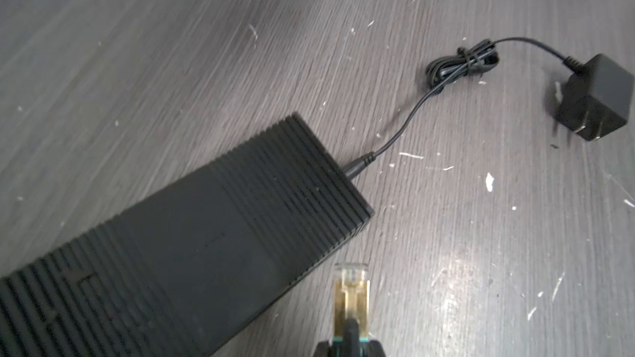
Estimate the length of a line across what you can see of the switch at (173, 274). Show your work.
Physical span ≈ 6.7 cm
Edges: (134, 205), (216, 351)
Span in the image = sqrt((216 - 134)^2 + (351 - 205)^2) = 167 px
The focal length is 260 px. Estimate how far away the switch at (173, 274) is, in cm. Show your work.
Distance = focal length * physical span / span in the image = 260 * 6.7 / 167 = 10.4 cm
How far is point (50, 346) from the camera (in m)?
0.089
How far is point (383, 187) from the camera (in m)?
0.160
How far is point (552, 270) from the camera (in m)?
0.163
